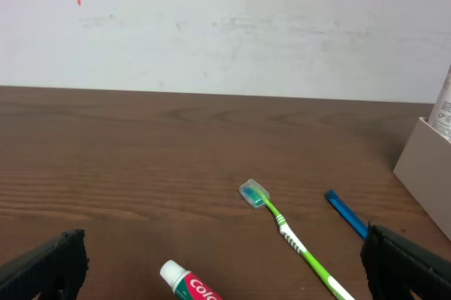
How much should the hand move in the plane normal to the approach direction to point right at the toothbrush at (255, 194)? Right by 4.4 cm; down by 13.9 cm.
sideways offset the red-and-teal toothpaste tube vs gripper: Left by 3.5 cm.
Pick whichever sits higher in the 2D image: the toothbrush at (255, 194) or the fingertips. The toothbrush at (255, 194).
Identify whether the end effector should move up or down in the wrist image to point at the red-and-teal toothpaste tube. Down.
